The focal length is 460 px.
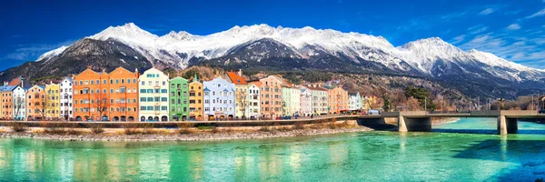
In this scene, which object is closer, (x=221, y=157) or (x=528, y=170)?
(x=528, y=170)

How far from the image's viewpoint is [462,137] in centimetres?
7838

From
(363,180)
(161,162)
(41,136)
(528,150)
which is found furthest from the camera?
(41,136)

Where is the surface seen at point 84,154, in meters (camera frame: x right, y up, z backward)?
(-23.29, -7.84, -57.09)

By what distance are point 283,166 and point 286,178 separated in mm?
6626

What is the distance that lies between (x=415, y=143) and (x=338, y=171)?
101ft

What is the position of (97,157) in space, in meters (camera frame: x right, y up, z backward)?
(-20.43, -7.80, -53.72)

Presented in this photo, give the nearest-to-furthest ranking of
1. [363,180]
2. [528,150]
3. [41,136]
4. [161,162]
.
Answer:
[363,180] → [161,162] → [528,150] → [41,136]

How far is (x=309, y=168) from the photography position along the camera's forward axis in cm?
4559

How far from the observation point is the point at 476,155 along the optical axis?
179 feet

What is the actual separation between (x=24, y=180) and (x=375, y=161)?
34.5m

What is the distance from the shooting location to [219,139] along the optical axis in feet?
247

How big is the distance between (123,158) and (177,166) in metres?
9.66

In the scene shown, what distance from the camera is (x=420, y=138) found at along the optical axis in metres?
78.8

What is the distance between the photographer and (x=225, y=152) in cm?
5828

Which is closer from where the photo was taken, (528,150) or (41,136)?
(528,150)

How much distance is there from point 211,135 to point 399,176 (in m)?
42.1

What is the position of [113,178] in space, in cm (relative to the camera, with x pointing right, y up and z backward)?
(-1380, -759, -3981)

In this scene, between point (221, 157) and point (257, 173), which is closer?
point (257, 173)

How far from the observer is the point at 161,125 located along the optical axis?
79375 mm

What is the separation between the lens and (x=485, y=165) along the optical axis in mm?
46500

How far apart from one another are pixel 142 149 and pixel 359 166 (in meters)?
30.1

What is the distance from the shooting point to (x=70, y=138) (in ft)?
250
